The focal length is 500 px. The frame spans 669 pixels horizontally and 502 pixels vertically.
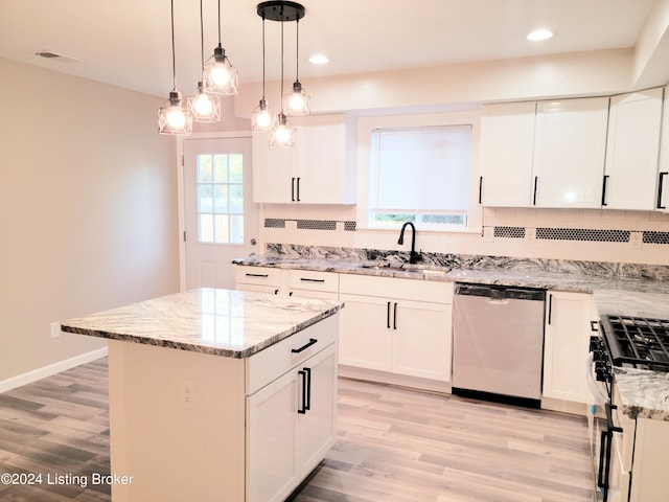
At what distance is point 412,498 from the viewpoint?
8.27 feet

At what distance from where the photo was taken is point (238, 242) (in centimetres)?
521

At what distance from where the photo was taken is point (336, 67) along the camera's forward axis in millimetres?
3965

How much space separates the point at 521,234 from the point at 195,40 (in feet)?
9.35

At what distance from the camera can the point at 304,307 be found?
8.67 feet

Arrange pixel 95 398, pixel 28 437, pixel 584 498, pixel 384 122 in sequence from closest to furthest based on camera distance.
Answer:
pixel 584 498 → pixel 28 437 → pixel 95 398 → pixel 384 122

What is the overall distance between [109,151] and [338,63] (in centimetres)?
229

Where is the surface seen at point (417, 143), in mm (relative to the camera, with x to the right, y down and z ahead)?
(737, -950, 4434)

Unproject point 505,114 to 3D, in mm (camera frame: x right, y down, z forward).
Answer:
(1298, -1036, 3799)

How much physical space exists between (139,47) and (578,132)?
3.16 meters

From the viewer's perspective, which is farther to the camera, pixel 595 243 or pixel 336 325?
pixel 595 243

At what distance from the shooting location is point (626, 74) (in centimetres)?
334

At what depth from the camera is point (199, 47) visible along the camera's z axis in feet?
11.4

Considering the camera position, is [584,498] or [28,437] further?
[28,437]

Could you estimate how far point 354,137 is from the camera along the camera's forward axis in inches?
179

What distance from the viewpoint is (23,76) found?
3863 mm

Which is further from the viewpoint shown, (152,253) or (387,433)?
(152,253)

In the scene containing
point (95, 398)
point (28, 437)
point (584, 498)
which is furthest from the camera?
point (95, 398)

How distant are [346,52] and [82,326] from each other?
2528 mm

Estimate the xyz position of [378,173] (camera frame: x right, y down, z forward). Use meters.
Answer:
(0.41, -0.72, 4.60)

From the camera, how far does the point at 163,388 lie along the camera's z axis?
212 centimetres

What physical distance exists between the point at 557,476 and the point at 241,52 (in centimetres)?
339

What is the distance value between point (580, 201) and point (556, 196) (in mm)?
166
